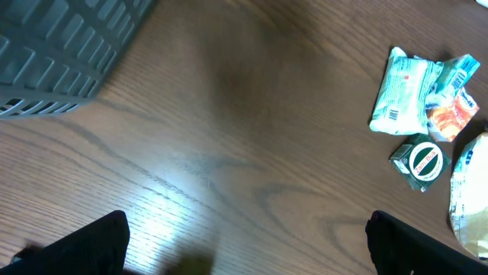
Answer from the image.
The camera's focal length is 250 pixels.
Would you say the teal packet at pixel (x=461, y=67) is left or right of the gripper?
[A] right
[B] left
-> A
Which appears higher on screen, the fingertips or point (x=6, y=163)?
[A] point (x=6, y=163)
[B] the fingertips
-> A
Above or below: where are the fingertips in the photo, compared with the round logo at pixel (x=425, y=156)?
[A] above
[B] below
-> B
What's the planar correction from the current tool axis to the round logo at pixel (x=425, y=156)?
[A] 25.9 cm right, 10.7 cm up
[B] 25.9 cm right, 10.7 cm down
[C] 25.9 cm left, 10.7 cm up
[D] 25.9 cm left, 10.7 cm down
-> B
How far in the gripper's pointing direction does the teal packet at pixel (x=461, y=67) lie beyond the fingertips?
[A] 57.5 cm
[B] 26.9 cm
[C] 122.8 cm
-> B
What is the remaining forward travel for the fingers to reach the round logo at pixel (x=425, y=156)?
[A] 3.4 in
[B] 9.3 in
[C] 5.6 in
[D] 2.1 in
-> B
